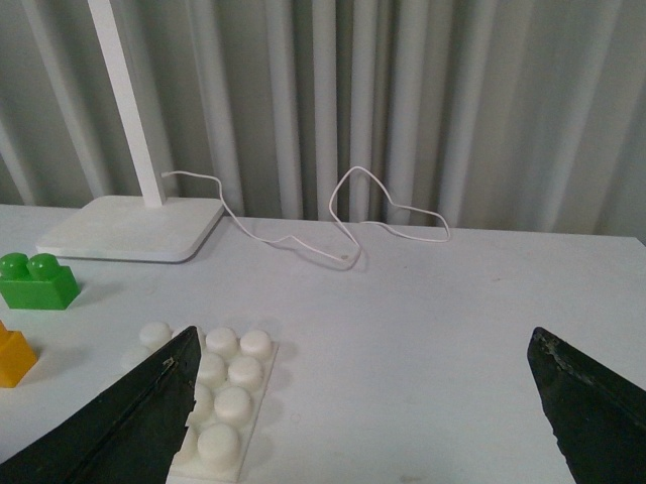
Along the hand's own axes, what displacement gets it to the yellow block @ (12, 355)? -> Left by 27.3 centimetres; down by 18.0 centimetres; forward by 17.0 centimetres.
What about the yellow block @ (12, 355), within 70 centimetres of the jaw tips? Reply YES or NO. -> YES.
